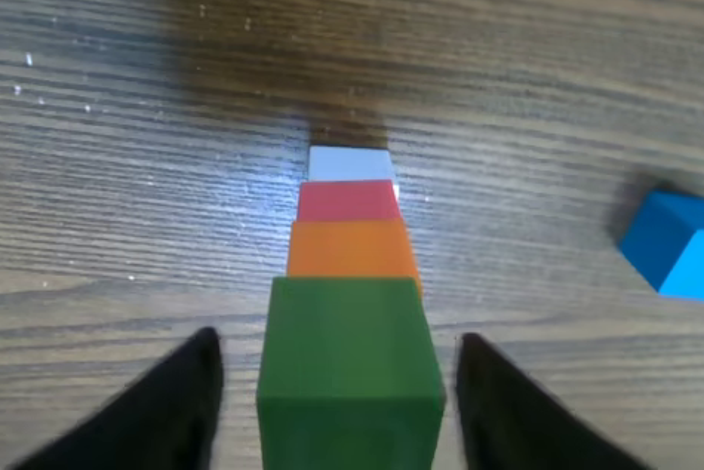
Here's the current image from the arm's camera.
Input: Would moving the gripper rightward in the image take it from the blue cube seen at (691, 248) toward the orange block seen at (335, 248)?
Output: no
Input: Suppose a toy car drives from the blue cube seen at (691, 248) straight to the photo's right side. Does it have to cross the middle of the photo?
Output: no
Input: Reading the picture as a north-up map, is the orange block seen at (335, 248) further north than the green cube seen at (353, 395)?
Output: yes
